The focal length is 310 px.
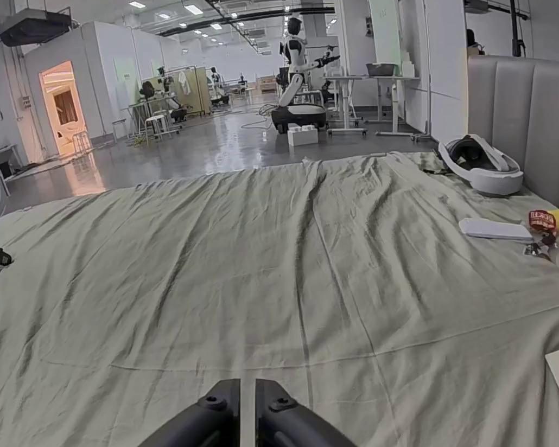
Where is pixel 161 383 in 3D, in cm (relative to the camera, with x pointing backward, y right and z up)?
(-29.2, -12.8, -17.5)

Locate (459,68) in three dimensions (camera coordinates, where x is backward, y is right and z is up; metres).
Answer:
(-2.201, 1.564, 1.363)

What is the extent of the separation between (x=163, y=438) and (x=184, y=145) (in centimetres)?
481.7

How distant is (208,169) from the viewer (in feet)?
10.468

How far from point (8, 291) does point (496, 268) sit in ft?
3.036

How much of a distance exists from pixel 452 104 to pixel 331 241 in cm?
274.6

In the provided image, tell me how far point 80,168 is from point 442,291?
549.4cm

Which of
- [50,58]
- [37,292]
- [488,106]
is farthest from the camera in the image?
[50,58]

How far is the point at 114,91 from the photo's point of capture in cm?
589.4

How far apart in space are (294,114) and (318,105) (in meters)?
0.396

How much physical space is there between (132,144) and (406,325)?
595.3cm

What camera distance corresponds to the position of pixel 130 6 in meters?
5.607

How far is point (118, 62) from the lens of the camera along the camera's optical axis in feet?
19.356

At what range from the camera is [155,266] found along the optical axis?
510mm

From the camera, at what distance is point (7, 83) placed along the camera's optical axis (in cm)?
464.1

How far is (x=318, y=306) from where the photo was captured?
393 mm

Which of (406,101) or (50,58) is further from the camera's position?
(50,58)

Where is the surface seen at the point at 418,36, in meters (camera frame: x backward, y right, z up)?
(-2.923, 1.602, 2.145)

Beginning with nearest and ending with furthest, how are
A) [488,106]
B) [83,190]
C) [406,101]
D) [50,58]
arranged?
[488,106] < [83,190] < [406,101] < [50,58]

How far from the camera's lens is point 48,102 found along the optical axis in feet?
18.195

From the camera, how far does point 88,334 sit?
35.9 centimetres

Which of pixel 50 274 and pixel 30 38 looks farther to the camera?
pixel 30 38

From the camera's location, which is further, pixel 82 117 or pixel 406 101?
pixel 82 117
